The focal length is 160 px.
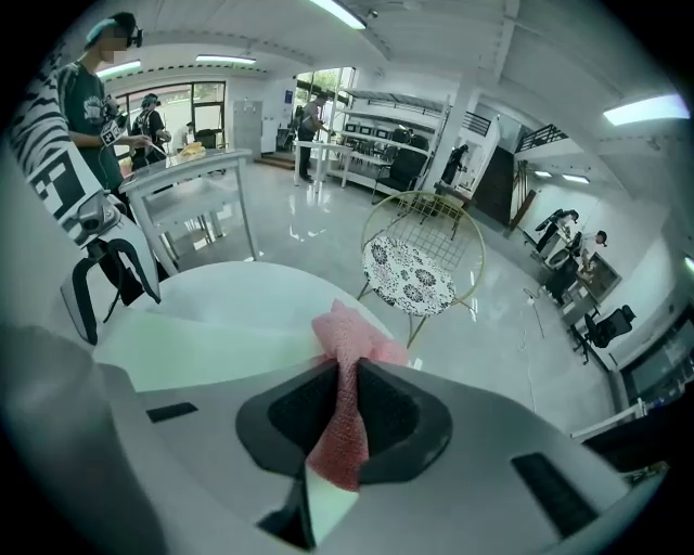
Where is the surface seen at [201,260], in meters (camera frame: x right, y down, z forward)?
(-1.212, -0.158, 1.085)

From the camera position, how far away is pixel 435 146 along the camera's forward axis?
2.021 metres

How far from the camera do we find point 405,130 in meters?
2.018

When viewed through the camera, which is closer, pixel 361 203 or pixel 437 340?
pixel 437 340

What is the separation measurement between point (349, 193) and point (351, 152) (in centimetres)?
84.5

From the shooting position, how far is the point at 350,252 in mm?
1502

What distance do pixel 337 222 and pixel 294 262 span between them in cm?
82.4

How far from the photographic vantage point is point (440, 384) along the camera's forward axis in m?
0.063

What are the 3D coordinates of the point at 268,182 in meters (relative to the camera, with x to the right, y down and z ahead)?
(-1.444, -1.769, 2.557)

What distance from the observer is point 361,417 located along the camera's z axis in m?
0.086

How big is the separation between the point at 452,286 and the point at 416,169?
230.9 cm

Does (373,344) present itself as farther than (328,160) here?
No

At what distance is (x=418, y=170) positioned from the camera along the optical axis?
2.067m

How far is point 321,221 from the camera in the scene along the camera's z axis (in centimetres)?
179.9

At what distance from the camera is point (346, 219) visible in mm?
1925

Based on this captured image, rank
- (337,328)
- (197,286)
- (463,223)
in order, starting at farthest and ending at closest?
(463,223) → (197,286) → (337,328)

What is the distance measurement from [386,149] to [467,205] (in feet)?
5.413

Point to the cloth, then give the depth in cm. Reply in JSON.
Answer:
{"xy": [342, 400], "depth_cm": 9.2}
